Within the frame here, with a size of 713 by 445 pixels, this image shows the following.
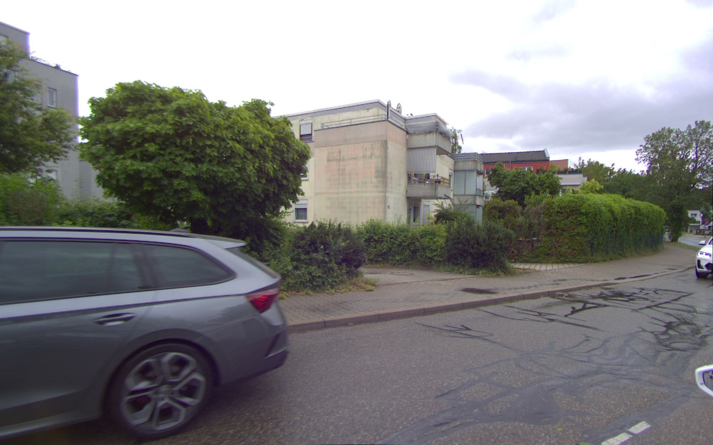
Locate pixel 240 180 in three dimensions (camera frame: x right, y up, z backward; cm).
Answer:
(-229, 83, -707)

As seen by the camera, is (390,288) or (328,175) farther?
(328,175)

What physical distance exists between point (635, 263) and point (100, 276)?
757 inches

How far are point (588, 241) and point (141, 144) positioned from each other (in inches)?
700

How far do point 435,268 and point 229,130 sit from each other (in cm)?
803

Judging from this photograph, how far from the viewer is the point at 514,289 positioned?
8786mm

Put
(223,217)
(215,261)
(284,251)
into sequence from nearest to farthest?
(215,261) < (284,251) < (223,217)

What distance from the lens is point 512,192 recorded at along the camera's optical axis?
31.9 metres

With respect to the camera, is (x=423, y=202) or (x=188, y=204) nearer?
(x=188, y=204)

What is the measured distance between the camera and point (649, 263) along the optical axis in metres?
16.0

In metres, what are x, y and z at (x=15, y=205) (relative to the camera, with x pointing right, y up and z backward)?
(-5.93, 0.32, -6.30)

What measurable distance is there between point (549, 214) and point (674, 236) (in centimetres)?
3591

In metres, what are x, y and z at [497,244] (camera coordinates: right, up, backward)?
(4.27, -0.56, -11.30)

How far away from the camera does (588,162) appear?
170 ft

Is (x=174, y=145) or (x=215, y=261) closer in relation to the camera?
(x=215, y=261)

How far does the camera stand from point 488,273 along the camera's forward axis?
11138 millimetres

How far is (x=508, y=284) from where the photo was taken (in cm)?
948

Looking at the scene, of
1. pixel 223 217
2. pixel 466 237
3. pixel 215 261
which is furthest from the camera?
pixel 466 237

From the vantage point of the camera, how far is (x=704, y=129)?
1480 inches

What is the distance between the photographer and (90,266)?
9.13 feet

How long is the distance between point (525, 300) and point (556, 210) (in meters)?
9.77

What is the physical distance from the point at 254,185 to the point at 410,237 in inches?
306

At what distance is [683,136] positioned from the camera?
1454 inches
